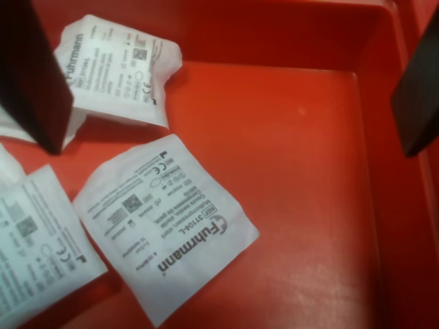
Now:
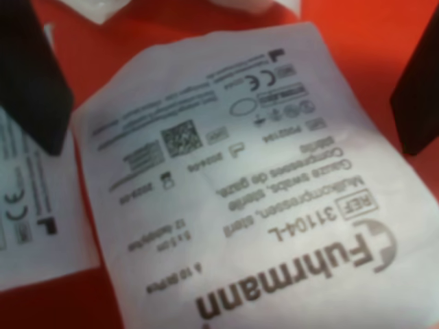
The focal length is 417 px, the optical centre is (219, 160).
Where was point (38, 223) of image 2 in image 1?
[77, 259]
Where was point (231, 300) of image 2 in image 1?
[171, 261]
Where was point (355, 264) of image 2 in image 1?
[213, 233]
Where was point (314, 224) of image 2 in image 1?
[195, 223]
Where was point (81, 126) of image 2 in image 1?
[80, 210]
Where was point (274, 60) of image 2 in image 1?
[163, 157]
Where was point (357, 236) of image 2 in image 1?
[212, 222]
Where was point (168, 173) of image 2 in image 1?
[131, 220]
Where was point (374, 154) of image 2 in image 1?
[212, 189]
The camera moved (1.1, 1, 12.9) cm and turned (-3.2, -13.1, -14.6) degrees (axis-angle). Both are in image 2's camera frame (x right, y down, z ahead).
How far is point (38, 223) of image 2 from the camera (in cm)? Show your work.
In image 1: (77, 259)
Lens distortion: small
Corrected for the turn = (77, 259) rotated by (3.2, 13.1, 14.6) degrees = (161, 205)
Shift in x = 161 - 38 = 123 px
Pixels from centre = 161 - 219 = -58 px
Depth = (focal length * move right - pixels from centre * move ahead) / shift = (417 * 1.1 - (-58) * 12.9) / 123 = (458.7 - (-748.2)) / 123 = 1206.9 / 123 = 9.8 cm
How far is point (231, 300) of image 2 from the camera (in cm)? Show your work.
In image 1: (171, 261)
Lens distortion: small
Corrected for the turn = (171, 261) rotated by (3.2, 13.1, 14.6) degrees = (245, 233)
Shift in y = 233 - 300 = -67 px
Pixels from centre = 233 - 160 = 73 px
Depth = (focal length * move down - pixels from centre * move ahead) / shift = (417 * 1 - 73 * 12.9) / (-67) = (417 - 941.7) / (-67) = -524.7 / (-67) = 7.8 cm
